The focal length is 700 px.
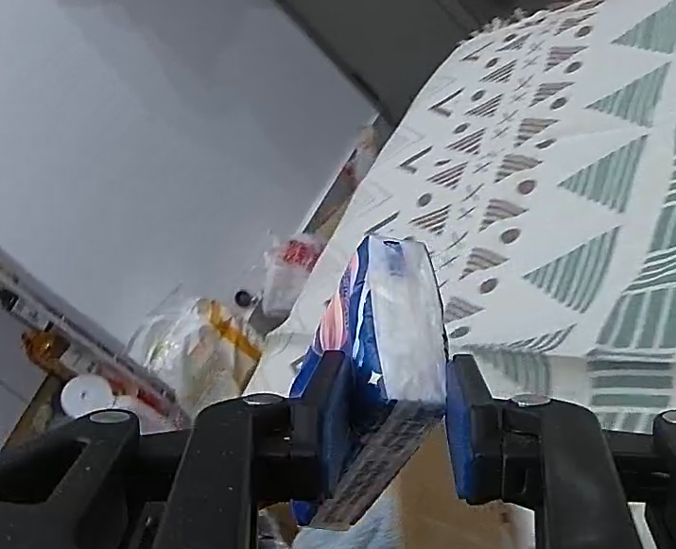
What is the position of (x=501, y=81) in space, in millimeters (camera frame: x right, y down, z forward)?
(160, -189, 665)

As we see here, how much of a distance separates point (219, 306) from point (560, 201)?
1.040 metres

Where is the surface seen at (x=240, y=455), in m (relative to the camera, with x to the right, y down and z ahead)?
(-0.012, 0.022, 0.085)

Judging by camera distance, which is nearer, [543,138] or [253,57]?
[543,138]

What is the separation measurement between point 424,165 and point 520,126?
112 millimetres

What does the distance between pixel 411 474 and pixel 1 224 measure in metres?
1.261

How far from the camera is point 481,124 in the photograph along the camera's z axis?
64.9 cm

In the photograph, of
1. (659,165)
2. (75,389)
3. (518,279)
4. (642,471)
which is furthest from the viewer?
(75,389)

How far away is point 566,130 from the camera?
0.543 meters

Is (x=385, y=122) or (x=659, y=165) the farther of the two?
(x=385, y=122)

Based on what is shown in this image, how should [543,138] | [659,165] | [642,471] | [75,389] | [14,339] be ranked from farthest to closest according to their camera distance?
[14,339]
[75,389]
[543,138]
[659,165]
[642,471]

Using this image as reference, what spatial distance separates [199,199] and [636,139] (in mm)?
1226

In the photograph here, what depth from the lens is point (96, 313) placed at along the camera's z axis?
56.97 inches

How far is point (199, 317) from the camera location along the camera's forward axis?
139.8 centimetres

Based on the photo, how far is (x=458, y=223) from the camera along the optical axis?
0.588 meters

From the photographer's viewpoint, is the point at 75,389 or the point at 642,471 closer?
the point at 642,471

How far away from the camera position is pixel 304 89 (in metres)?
1.738

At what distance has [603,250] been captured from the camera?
44.3 centimetres

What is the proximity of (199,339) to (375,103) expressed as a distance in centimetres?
84.1

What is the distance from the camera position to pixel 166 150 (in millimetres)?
1531

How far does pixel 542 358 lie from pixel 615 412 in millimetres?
61

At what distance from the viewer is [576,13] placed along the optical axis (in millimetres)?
635

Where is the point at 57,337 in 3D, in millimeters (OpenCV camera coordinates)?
(-806, 194, 1920)
